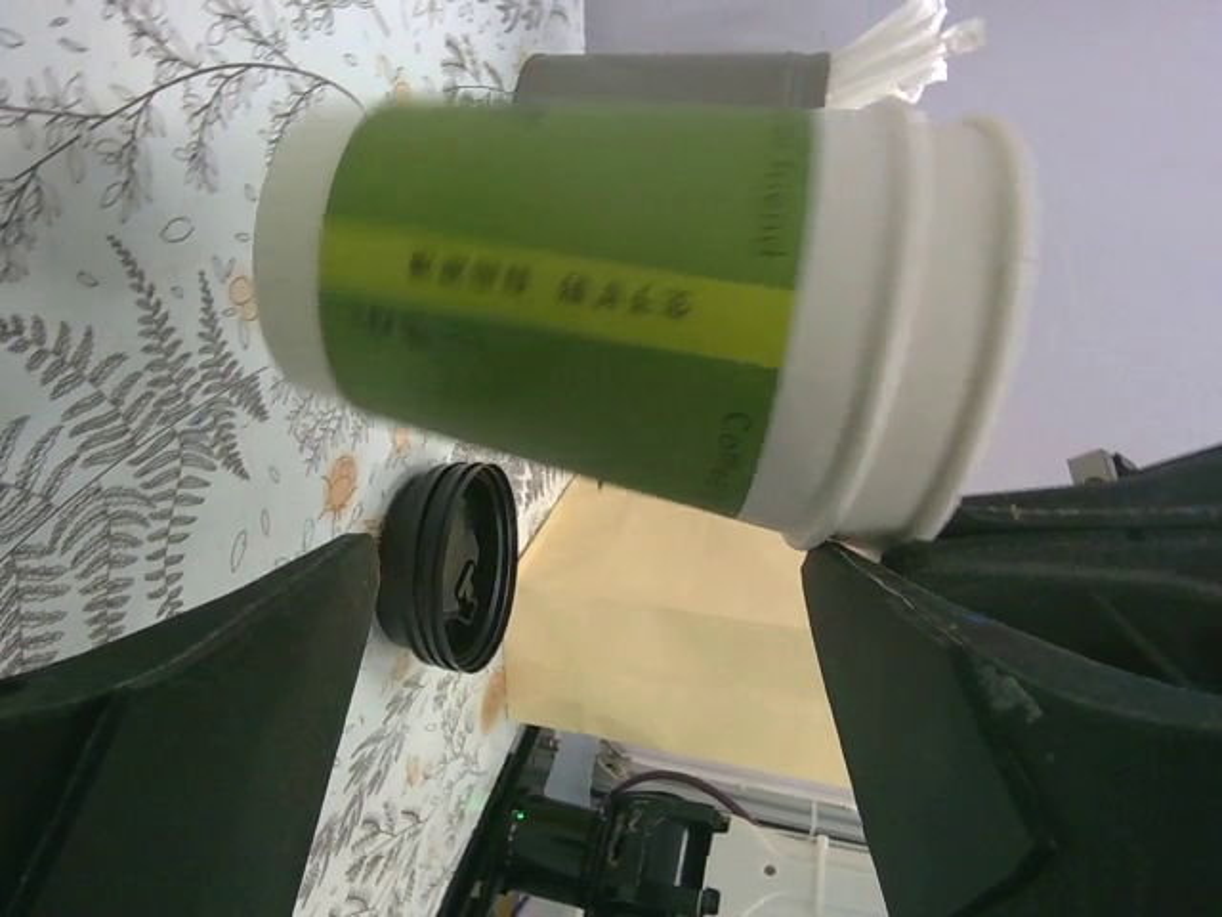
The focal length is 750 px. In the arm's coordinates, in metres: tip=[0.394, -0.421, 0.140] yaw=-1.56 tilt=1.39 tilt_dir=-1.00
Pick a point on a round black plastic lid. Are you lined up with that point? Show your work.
Round black plastic lid: at (451, 516)
Where the gripper would land if lowered vertically: (589, 555)
Gap right in the image: about 0.126 m, after correcting for the viewing angle (in raw pixels, the point is left of the landing spot)
Gap up in the image: about -0.050 m, after correcting for the viewing angle (in raw pixels, the point is above the landing spot)
Image right, in the arm's axes = (cos(yaw), sin(yaw)) = (cos(-1.56), sin(-1.56)) = (0.011, -1.000)
Image up, in the arm's axes = (-sin(yaw), cos(yaw)) = (1.000, 0.011)
Move = gap right * image right + gap up * image up = 0.126 * (0.011, -1.000) + (-0.050) * (1.000, 0.011) = (-0.049, -0.127) m
New position = tip + move = (0.394, -0.421) + (-0.049, -0.127) = (0.345, -0.548) m
Distance to move = sqrt((-0.049)^2 + (-0.127)^2) = 0.136 m
Lined up (within 0.02 m)? 0.136 >= 0.02, so no
